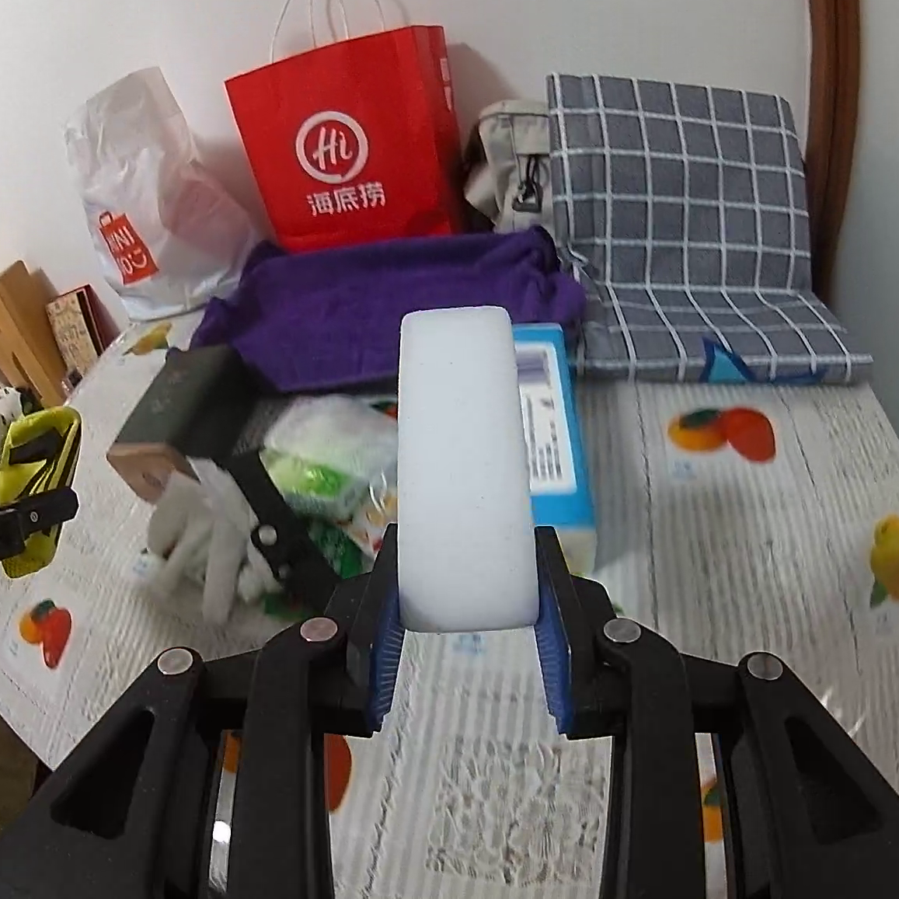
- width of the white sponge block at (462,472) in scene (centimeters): 2.9
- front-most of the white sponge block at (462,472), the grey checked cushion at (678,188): white sponge block
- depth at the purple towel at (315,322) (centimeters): 46.7
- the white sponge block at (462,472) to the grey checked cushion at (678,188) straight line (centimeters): 40.8
